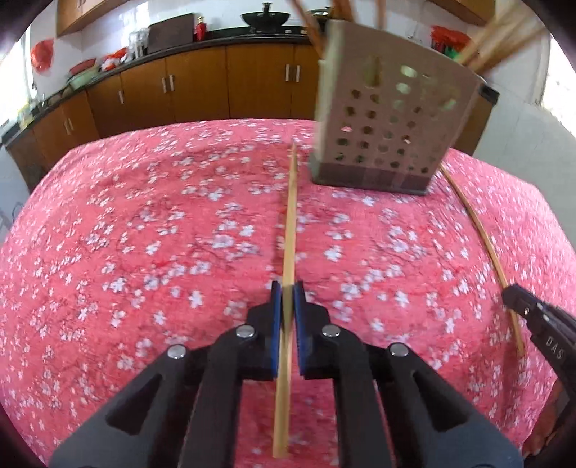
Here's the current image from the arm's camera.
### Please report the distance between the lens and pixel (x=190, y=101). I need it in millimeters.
It's about 1103 mm away.

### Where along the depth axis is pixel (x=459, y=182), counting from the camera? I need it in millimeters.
The camera is 230 mm from pixel (x=459, y=182).

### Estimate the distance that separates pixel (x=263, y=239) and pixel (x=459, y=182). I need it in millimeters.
Straight line: 276 mm.

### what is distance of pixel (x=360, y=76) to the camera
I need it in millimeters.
The depth is 116 mm.

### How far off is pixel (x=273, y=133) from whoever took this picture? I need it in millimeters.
Depth: 253 mm.

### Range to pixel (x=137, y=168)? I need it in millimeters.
About 202 mm from the camera.

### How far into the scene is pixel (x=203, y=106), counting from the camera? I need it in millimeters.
Maybe 1137 mm.

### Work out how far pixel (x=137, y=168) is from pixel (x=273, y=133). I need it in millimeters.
I get 170 mm.

